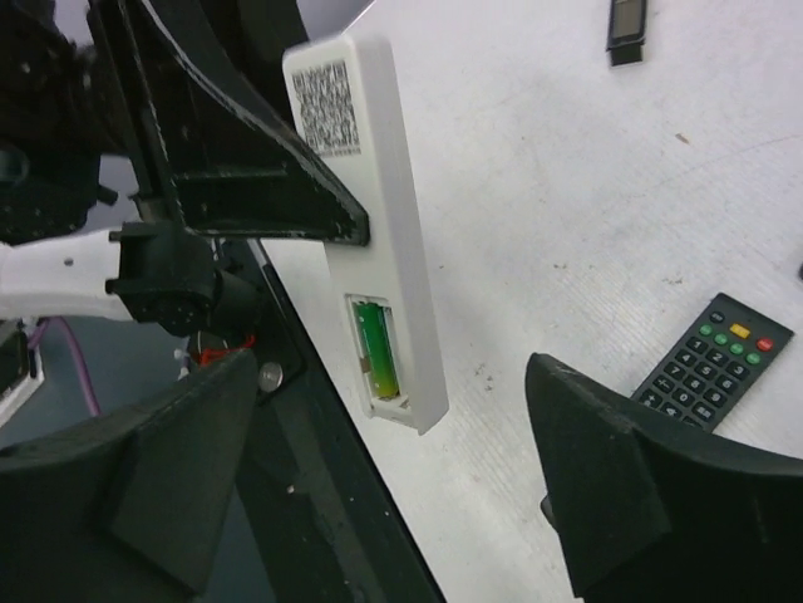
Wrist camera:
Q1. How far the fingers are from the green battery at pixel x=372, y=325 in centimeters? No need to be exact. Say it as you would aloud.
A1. four centimetres

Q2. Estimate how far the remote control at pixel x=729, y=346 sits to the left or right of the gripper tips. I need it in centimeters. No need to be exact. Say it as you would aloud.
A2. right: twenty-one centimetres

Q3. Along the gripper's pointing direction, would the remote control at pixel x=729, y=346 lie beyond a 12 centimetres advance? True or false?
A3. false

